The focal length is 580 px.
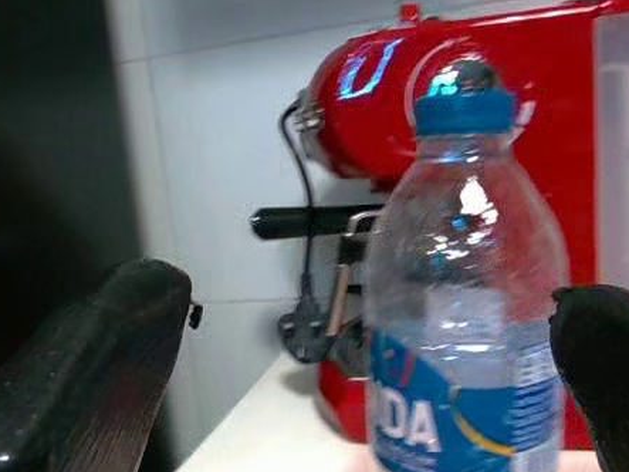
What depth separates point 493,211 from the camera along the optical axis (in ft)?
0.523

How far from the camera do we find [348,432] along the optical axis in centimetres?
39.8

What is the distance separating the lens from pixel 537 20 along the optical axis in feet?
1.057

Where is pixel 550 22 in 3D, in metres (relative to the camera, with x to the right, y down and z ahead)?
(0.132, -0.120, 0.320)

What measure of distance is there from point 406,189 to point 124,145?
474mm

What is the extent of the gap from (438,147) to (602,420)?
4.00 inches

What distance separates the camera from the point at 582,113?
325 mm

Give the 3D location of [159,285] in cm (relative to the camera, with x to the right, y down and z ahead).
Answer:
(-2.4, 0.7, 8.8)

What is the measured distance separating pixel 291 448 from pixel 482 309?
11.13 inches

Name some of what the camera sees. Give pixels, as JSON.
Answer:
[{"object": "clear water bottle", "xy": [466, 361]}]

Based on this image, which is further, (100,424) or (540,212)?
(540,212)

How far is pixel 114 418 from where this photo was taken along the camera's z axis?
6.9cm

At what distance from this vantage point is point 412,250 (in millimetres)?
168

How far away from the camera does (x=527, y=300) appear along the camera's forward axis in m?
0.155

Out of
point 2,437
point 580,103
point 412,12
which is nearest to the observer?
point 2,437

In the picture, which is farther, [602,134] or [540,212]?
[602,134]

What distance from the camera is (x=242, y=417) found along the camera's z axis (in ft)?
1.505

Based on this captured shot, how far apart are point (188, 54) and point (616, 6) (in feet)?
1.403
